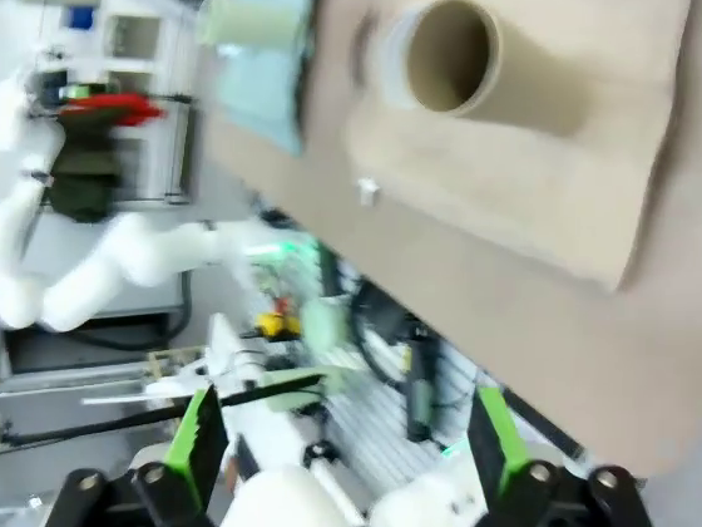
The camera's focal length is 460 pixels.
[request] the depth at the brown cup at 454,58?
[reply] around 0.33 meters
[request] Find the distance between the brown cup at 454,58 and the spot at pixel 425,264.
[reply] around 0.27 meters
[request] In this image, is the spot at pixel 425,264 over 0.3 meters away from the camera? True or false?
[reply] true
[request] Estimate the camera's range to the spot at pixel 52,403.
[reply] around 3.16 meters
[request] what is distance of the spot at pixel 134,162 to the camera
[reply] around 4.05 meters
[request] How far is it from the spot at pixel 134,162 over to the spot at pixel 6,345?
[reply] around 2.30 meters
